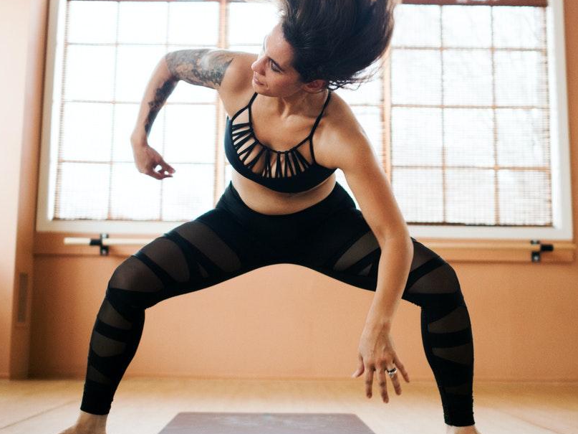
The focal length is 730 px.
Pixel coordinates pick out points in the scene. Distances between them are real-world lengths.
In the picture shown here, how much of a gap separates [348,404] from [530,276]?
1.72 meters

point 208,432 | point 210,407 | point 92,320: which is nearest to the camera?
point 208,432

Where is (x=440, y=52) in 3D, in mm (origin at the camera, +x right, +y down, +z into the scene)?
(946, -1028, 4570)

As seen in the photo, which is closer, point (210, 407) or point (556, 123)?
point (210, 407)

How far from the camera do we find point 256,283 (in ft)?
14.1

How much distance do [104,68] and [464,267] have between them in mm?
2509

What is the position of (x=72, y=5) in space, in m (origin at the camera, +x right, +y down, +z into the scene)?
(-1.38, -1.34, 4.57)

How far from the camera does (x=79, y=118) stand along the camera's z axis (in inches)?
177

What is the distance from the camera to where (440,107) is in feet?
14.9

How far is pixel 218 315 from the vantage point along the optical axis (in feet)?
14.0

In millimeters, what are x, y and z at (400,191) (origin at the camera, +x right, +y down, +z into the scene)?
(671, -157, 4441)

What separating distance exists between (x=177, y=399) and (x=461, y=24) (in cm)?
289

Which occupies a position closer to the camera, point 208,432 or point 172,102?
point 208,432

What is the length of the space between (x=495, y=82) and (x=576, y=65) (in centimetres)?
50

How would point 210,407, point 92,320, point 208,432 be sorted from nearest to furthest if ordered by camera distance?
point 208,432, point 210,407, point 92,320

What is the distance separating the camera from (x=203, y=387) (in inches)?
148

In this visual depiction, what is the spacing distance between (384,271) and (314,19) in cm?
58

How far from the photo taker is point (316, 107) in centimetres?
183

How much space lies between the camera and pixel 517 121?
4547 mm

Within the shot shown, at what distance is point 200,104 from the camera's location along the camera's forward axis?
178 inches

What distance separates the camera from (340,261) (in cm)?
191

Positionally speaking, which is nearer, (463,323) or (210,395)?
(463,323)

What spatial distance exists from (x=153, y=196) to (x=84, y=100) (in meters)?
0.75
